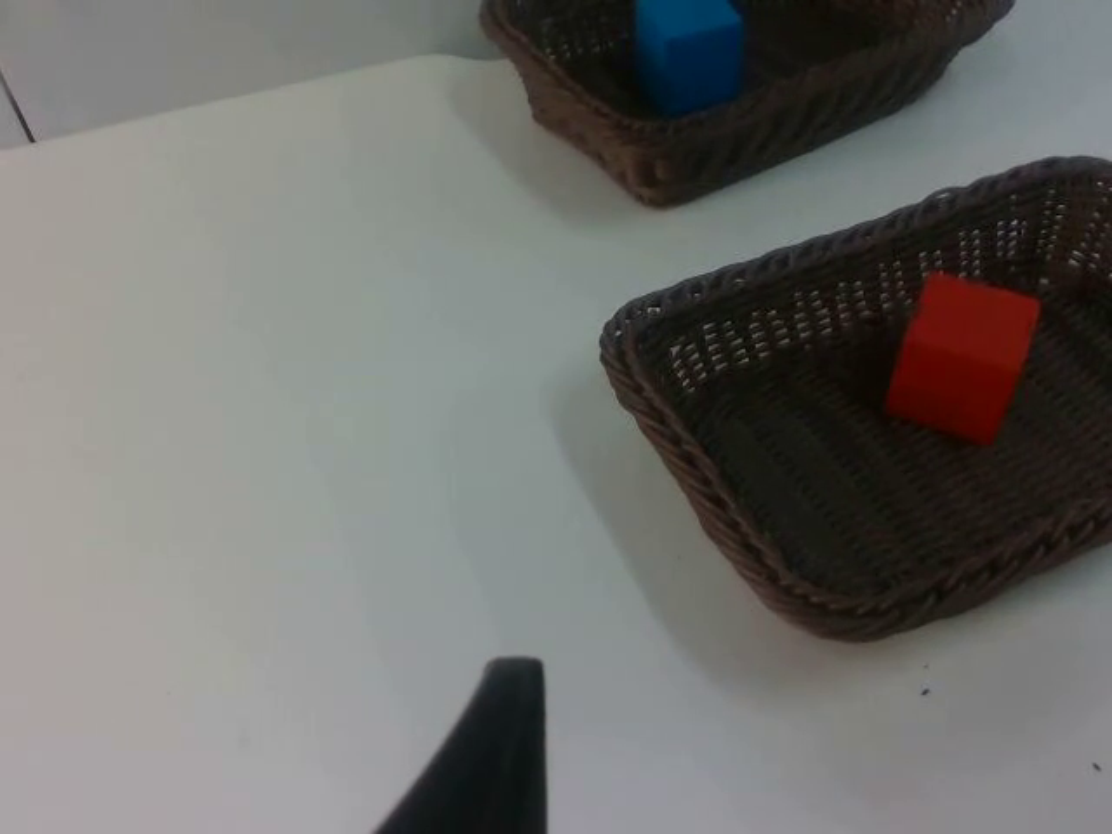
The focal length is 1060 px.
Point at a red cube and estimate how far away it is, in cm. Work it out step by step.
Position in the image: (966, 346)
Edge pixels: (939, 430), (986, 285)
Apparent span = sqrt((986 - 939)**2 + (430 - 285)**2) = 152 px
Real span ~ 6.9 cm
Depth = focal length * real span / apparent span = 1060 * 6.9 / 152 = 48.1 cm
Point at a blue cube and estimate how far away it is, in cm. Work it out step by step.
Position in the image: (688, 39)
Edge pixels: (636, 59), (741, 59)
Apparent span = 741 - 636 = 105 px
Real span ~ 6.3 cm
Depth = focal length * real span / apparent span = 1060 * 6.3 / 105 = 63.6 cm
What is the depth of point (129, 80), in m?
0.691
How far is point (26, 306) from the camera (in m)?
0.595
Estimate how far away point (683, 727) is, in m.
0.421
